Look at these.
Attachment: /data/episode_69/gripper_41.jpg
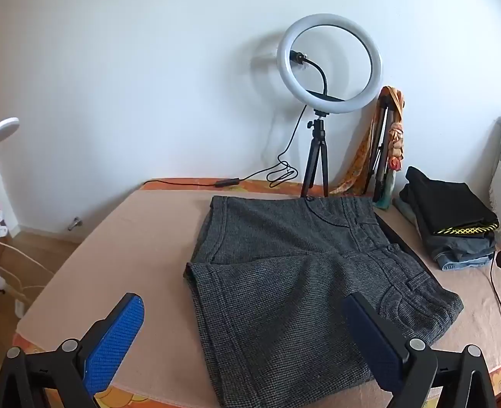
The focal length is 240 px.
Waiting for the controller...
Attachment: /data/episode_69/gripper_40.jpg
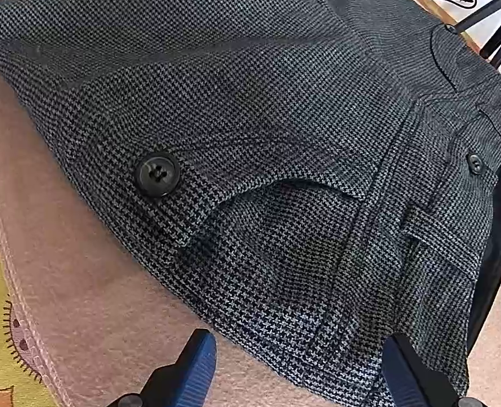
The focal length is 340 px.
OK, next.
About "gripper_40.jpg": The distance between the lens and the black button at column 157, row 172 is 5.2 inches.
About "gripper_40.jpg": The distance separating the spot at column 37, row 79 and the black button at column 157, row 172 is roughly 3.7 inches.
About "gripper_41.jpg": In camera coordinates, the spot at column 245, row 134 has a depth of 25.5 inches.
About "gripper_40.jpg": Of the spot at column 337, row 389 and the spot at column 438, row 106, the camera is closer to the spot at column 337, row 389.
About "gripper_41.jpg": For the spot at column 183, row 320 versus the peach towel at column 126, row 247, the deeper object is the peach towel at column 126, row 247.
